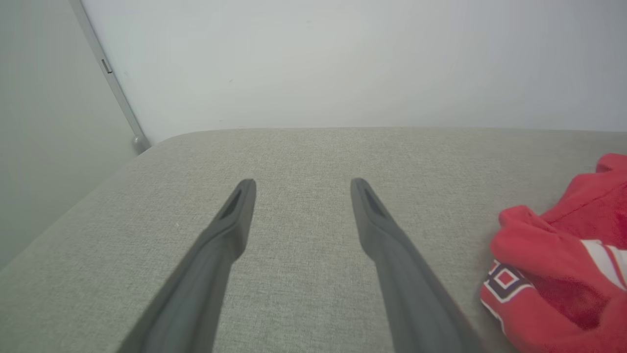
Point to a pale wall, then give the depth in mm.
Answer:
[343,59], 551 mm

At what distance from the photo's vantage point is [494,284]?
14.8cm

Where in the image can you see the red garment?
(563, 254)

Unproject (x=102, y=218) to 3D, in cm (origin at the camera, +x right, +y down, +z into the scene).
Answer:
(-24.7, 5.8, 27.7)

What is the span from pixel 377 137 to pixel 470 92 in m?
0.333

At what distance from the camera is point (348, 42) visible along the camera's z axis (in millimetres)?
530

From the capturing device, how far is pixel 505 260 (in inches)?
6.08

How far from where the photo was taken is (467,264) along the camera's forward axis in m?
0.187

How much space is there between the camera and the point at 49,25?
47.8cm

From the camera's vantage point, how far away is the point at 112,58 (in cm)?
62.3

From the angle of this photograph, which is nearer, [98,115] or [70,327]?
[70,327]

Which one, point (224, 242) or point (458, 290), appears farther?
point (458, 290)

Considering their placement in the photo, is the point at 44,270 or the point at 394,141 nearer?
the point at 44,270

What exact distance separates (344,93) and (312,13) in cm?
18.7

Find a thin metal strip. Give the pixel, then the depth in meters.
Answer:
(110,78), 0.636 meters

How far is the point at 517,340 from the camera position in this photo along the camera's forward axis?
0.117 m

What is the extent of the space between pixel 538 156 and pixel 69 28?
3.065ft

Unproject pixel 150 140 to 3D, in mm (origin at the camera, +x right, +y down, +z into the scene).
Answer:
(-515, -95, 766)

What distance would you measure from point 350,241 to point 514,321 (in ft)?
0.392

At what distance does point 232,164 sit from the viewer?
1.118ft
